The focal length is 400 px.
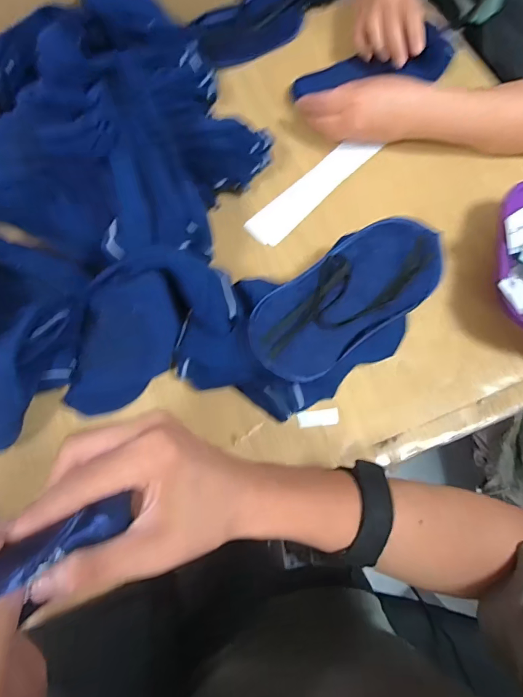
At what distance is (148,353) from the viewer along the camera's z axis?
0.357 metres

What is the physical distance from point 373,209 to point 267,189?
0.119m

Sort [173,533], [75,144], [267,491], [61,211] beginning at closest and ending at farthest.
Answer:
[173,533] → [267,491] → [75,144] → [61,211]

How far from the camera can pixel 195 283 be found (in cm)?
33.9

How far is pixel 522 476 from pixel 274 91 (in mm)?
918

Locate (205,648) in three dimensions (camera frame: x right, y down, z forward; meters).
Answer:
(-0.066, 0.354, 0.475)

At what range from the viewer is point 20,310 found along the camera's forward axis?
349 millimetres

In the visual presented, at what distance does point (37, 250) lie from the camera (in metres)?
0.394

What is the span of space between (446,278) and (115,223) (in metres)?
0.321

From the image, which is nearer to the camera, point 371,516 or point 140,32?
point 371,516

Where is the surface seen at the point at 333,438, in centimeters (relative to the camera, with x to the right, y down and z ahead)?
(6.2, 7.8, 34.7)

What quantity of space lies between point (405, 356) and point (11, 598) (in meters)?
0.337

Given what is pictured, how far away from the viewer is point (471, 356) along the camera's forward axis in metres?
0.380

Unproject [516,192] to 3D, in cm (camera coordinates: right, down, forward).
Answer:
(25.6, -15.7, 40.5)

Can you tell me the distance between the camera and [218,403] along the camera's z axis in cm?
35.2

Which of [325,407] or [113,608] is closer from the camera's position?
[325,407]

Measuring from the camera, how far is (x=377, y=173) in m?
0.455

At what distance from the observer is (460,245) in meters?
0.431

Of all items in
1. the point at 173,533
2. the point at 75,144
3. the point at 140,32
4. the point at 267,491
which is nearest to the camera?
the point at 173,533

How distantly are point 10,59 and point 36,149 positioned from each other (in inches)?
6.44

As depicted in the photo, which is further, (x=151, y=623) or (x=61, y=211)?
(x=151, y=623)

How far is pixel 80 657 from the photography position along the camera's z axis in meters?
0.409

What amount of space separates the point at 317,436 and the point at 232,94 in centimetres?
42.5
